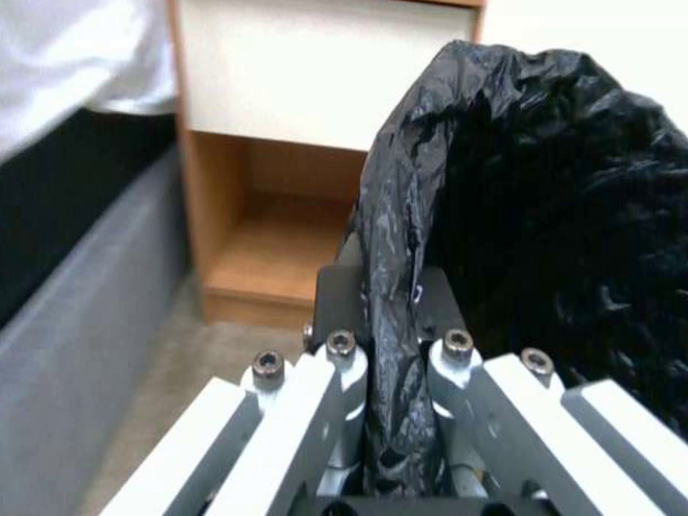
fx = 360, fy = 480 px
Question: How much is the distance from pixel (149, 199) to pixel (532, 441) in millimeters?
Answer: About 619 mm apart.

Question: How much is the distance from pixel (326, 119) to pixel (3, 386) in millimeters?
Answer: About 401 mm apart.

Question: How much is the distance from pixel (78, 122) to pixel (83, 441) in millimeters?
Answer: About 288 mm apart.

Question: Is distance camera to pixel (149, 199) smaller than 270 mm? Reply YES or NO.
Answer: NO.

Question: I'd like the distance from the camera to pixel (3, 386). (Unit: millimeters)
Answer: 323 mm from the camera.

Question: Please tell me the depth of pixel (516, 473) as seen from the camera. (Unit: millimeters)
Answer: Roughly 75 mm from the viewpoint.

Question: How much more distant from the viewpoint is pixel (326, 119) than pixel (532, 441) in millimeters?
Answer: About 422 mm further away.

